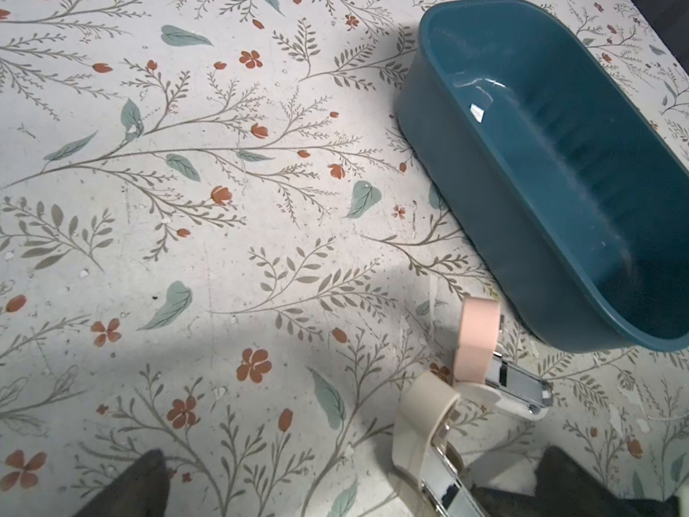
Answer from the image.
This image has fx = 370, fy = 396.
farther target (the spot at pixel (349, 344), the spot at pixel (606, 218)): the spot at pixel (606, 218)
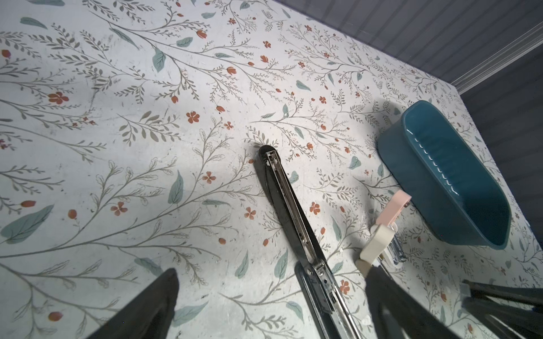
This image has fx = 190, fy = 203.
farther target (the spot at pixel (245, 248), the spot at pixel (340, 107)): the spot at pixel (340, 107)
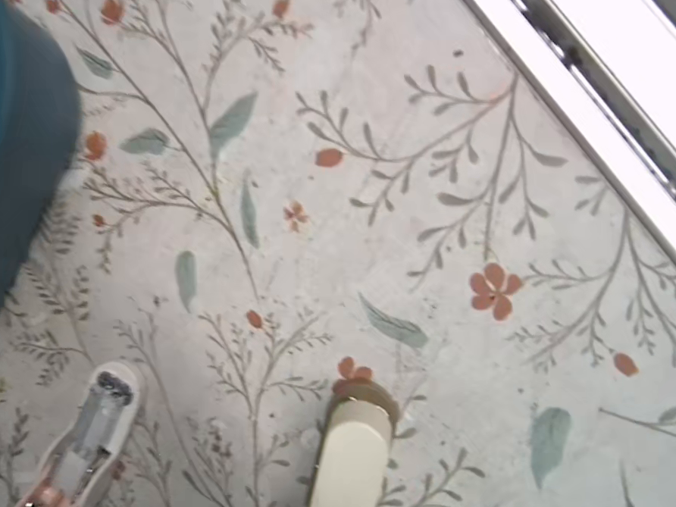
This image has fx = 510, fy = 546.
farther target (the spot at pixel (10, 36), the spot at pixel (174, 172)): the spot at pixel (174, 172)
